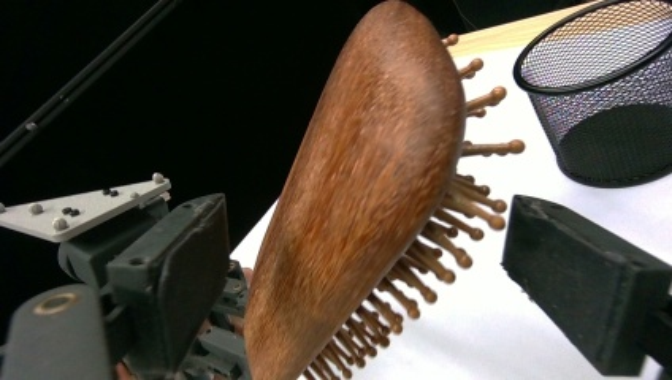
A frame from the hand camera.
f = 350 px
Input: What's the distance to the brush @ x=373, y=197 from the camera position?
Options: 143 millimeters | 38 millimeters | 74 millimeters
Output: 74 millimeters
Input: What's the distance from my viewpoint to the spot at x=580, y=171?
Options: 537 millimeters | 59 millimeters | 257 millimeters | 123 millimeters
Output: 257 millimeters
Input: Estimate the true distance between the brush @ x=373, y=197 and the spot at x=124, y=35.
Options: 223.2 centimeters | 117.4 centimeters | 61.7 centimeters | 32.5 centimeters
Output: 117.4 centimeters
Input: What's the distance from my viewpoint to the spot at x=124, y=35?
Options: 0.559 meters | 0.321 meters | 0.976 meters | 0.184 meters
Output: 0.976 meters
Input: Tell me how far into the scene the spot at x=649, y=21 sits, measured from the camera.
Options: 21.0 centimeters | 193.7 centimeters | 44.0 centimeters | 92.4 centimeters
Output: 21.0 centimeters
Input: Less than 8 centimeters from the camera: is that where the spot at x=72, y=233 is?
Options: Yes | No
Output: No
